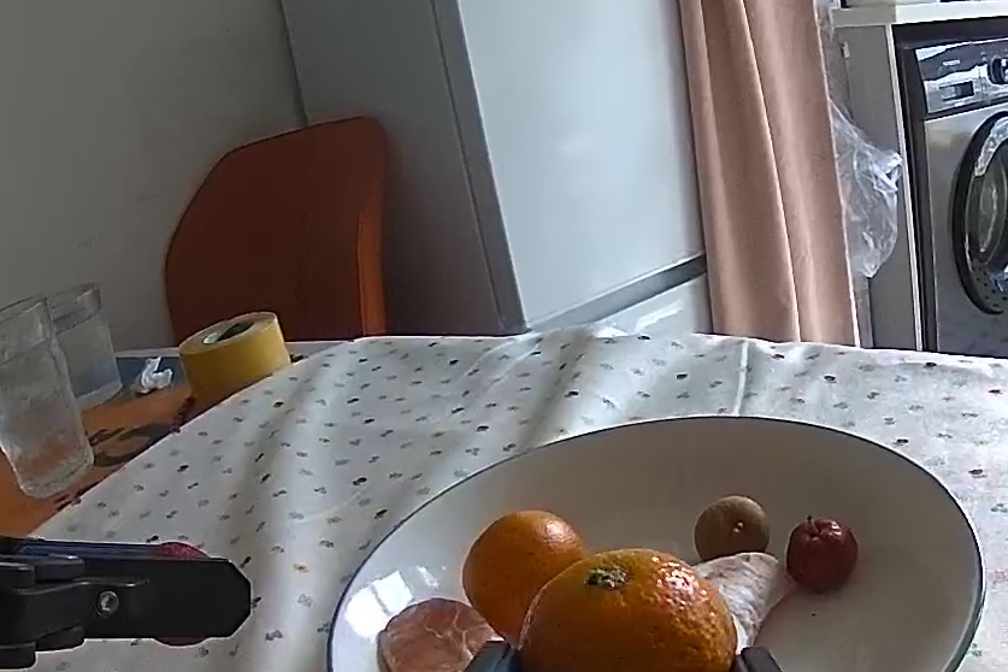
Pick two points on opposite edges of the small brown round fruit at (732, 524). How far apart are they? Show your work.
True size ≈ 2.6 cm
Edge pixels: (693, 532), (766, 519)
Size in the image = √((766 - 693)² + (532 - 519)²) = 74 px
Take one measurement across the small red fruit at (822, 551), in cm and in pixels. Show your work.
True size ≈ 2.6 cm
Edge pixels: (809, 592), (834, 519)
Size in the image = √((834 - 809)² + (592 - 519)²) = 77 px
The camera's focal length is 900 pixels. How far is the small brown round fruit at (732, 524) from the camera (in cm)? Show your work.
Depth = focal length × true size / size in the image = 900 × 2.6 / 74 = 31.6 cm
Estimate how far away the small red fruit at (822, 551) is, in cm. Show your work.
Depth = focal length × true size / size in the image = 900 × 2.6 / 77 = 30.4 cm
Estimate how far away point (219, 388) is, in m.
0.597
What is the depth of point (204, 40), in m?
1.229
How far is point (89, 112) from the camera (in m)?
1.143
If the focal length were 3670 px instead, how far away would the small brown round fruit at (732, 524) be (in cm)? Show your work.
Depth = focal length × true size / size in the image = 3670 × 2.6 / 74 = 128.9 cm
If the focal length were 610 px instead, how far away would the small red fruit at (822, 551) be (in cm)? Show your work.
Depth = focal length × true size / size in the image = 610 × 2.6 / 77 = 20.6 cm
